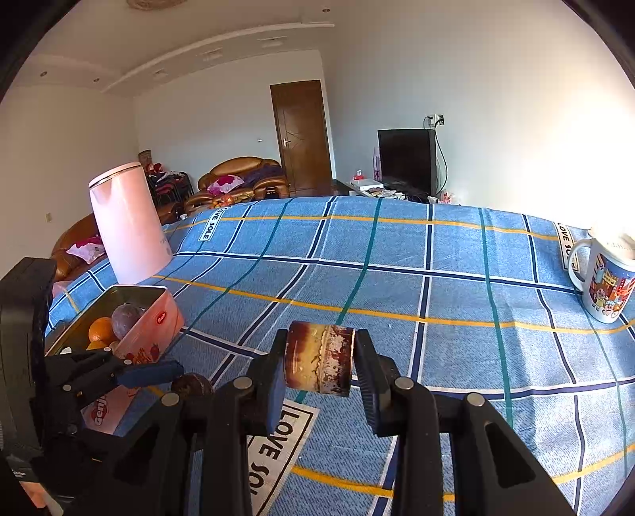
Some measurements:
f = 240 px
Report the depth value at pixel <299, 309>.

About 0.251 m.

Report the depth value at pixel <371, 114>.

About 2.188 m.

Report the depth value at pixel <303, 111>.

About 3.598 m.

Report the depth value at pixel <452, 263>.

About 0.268 m.

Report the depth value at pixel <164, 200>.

About 3.198 m.

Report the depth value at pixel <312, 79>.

About 3.299 m.

